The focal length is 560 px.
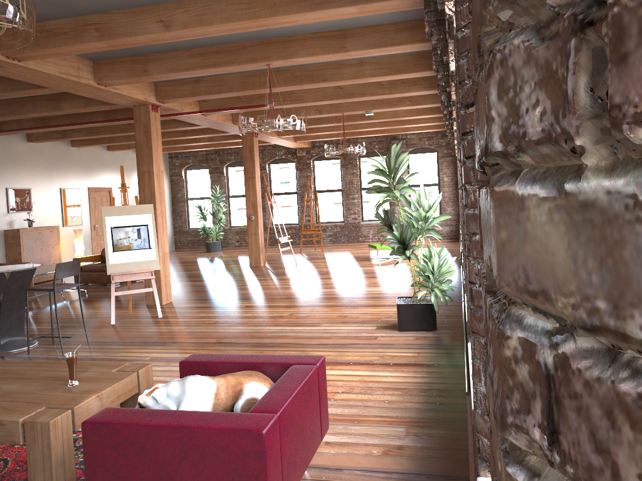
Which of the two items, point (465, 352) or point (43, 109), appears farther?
point (43, 109)

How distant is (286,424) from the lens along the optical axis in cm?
253

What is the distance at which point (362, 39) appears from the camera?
6.15 meters

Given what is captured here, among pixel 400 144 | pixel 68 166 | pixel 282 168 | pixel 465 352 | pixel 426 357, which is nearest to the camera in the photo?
pixel 465 352

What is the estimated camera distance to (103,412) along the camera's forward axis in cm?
255

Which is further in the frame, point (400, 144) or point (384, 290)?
point (384, 290)

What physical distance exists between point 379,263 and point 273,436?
987cm

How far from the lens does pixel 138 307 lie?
8.51 m

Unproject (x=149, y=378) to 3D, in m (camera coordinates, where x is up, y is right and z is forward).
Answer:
(-1.01, -1.06, 3.43)

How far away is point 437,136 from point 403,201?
11006 mm

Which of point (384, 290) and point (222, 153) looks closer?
point (384, 290)

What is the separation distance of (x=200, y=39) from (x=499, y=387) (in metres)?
6.51

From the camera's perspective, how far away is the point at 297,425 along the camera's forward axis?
8.80ft

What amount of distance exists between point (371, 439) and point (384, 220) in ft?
10.2

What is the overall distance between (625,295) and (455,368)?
4.82 m

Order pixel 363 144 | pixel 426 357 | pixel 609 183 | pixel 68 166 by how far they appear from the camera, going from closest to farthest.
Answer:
1. pixel 609 183
2. pixel 426 357
3. pixel 363 144
4. pixel 68 166

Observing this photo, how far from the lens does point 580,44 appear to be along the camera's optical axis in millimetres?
233

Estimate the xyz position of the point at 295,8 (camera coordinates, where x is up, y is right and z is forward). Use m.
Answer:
(1.79, -0.22, 4.81)

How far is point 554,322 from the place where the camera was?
265 millimetres

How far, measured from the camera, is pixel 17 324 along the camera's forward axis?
646 cm

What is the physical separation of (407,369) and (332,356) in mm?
822

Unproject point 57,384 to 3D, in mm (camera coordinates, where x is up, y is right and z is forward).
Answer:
(-964, -1495, 3156)

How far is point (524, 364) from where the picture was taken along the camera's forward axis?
0.92 ft
